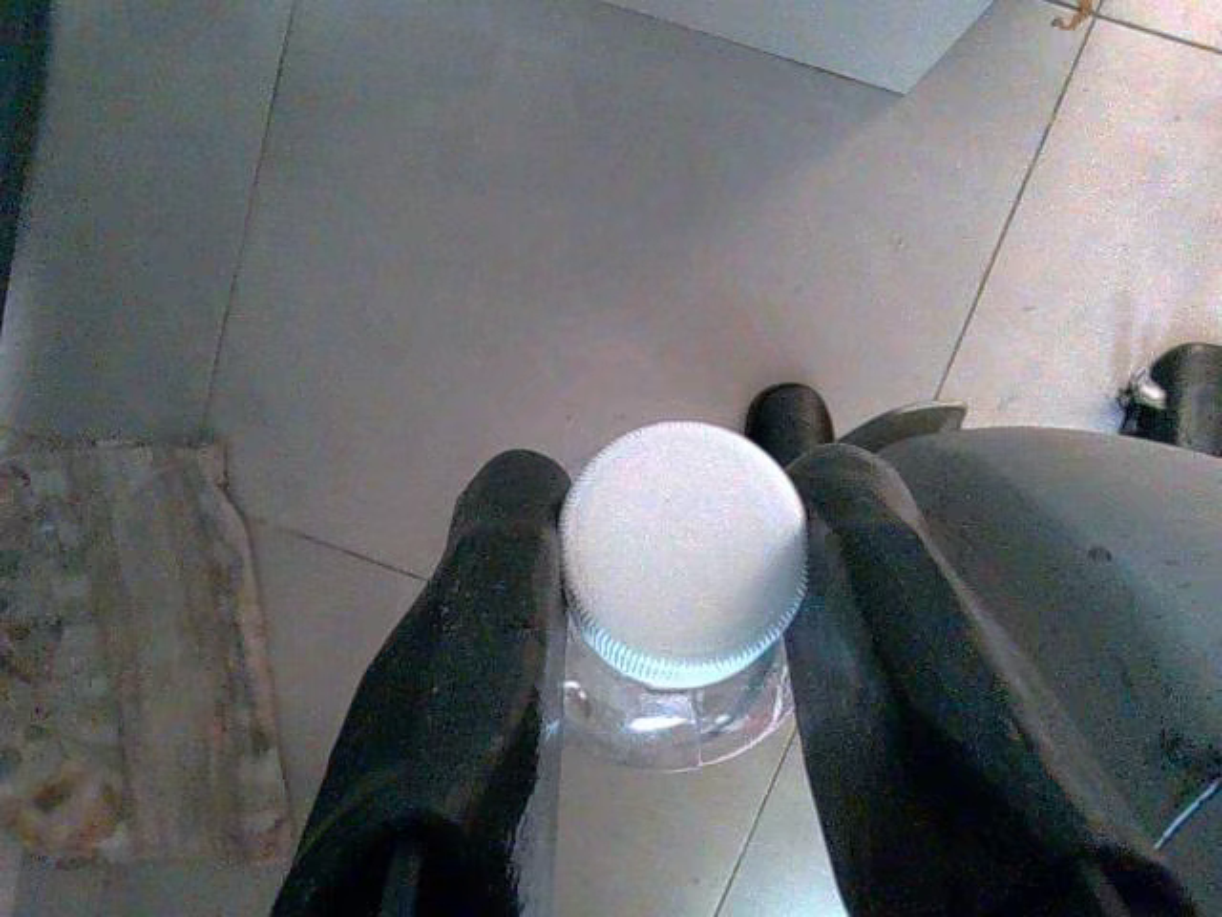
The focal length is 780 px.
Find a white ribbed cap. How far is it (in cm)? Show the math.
Position in the image: (680, 524)
Endpoints: (684, 423), (684, 688)
Apparent size = 688 - 423 = 265 px
Physical size ≈ 2.9 cm
Depth = focal length * physical size / apparent size = 780 * 2.9 / 265 = 8.5 cm
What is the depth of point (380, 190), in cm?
61.5
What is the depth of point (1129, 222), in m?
0.569
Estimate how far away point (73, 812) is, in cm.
68.7
